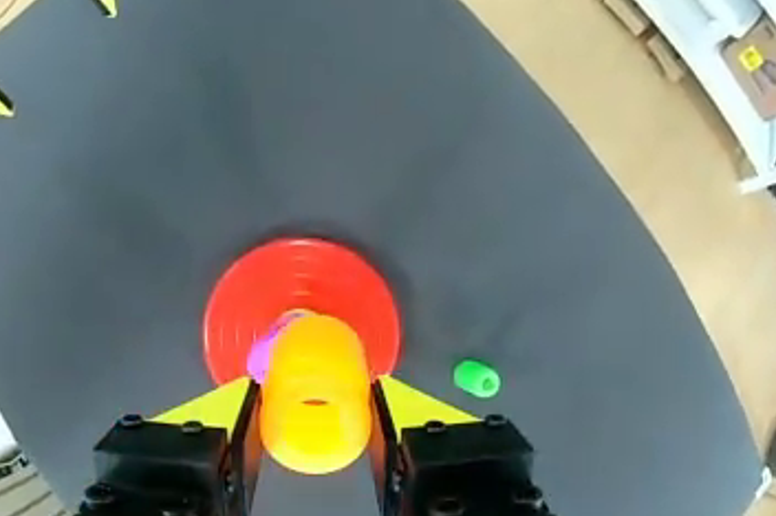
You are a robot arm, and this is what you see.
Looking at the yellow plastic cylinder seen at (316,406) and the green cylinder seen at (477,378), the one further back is the green cylinder.
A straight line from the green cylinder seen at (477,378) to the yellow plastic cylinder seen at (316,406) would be 11.6 inches long.
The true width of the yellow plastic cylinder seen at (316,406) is 1.0 inches.
